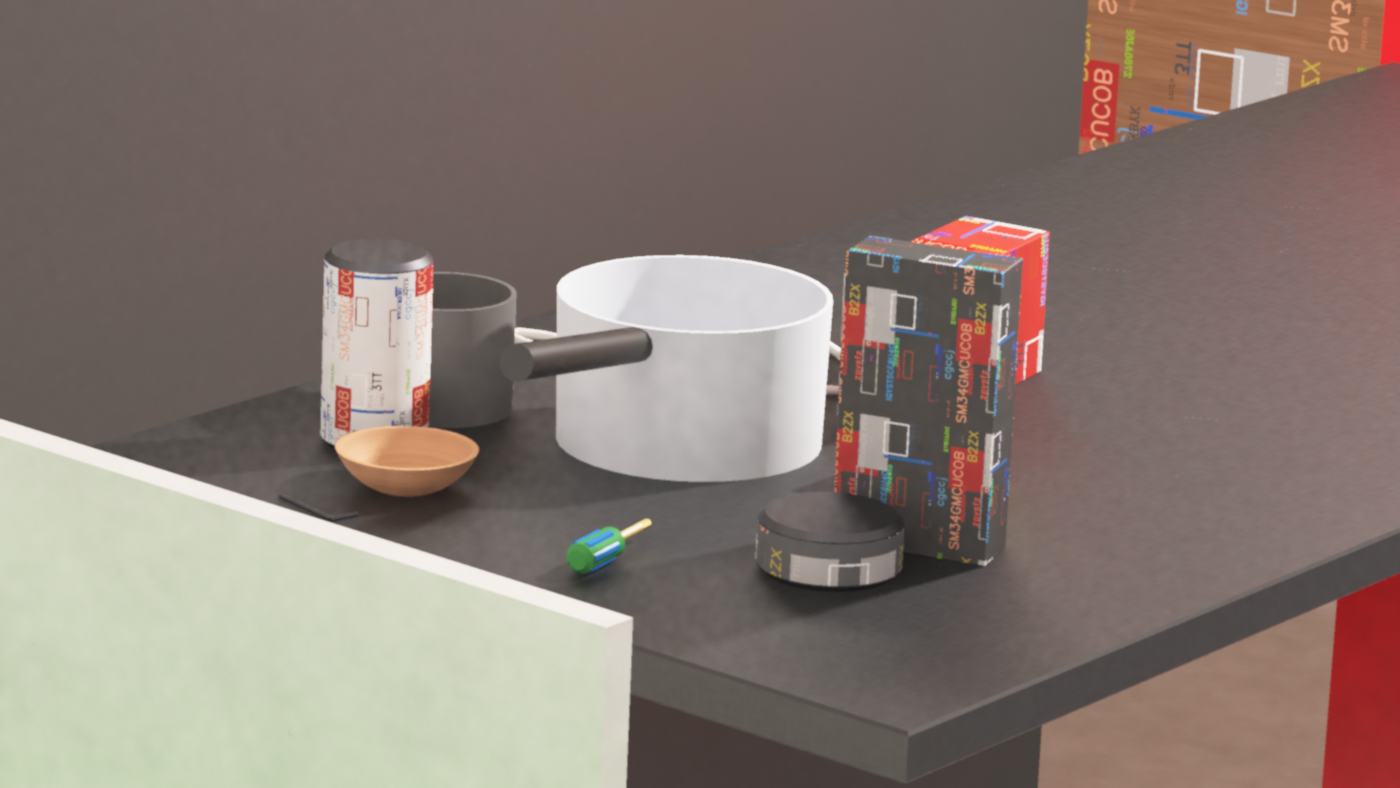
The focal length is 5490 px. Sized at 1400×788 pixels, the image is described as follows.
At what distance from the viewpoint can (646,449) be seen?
10.917 ft

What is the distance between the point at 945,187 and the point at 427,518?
4.552ft

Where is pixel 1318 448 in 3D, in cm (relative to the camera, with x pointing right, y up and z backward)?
(38.8, -3.4, -344.6)

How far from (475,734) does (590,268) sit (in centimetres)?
71.7

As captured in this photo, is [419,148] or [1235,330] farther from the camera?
[419,148]

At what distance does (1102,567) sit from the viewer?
3.207 meters

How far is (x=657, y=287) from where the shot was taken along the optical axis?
136.22 inches

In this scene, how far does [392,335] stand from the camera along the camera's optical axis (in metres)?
3.325

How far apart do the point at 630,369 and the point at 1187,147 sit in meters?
0.955

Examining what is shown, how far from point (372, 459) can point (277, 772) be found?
488 mm

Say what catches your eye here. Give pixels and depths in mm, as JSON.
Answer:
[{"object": "pot", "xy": [686, 378], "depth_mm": 3308}, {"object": "can", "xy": [829, 541], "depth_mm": 3133}]

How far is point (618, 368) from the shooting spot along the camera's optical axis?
10.892 ft

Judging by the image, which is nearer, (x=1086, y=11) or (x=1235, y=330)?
(x=1235, y=330)

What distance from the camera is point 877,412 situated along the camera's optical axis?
3.199m

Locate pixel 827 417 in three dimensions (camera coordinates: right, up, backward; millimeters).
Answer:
(81, -15, -3466)

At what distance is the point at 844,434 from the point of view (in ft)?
10.534

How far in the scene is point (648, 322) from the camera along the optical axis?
136.39 inches

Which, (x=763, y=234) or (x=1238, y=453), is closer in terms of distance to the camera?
(x=1238, y=453)
